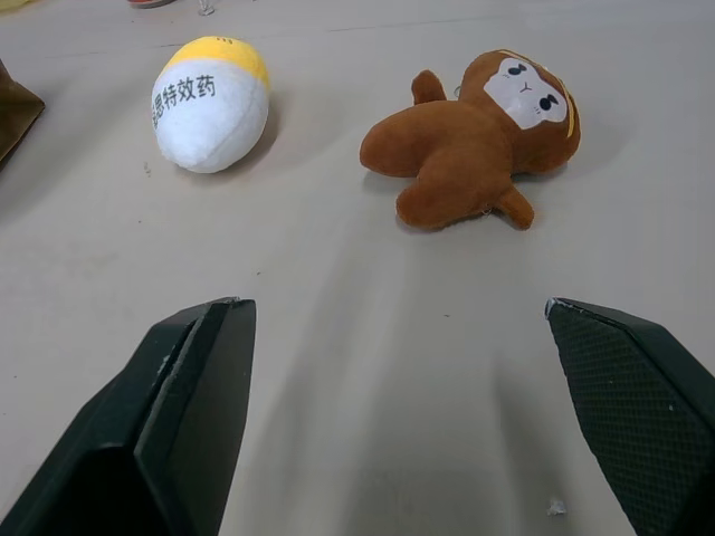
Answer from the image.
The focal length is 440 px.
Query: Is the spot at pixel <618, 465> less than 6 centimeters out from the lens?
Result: No
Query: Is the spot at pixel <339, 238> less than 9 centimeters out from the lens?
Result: No
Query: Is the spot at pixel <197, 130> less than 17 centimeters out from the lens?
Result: No
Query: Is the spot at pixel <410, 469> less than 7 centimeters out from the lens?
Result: No
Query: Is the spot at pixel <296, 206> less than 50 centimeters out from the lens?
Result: Yes
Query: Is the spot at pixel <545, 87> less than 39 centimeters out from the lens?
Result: Yes
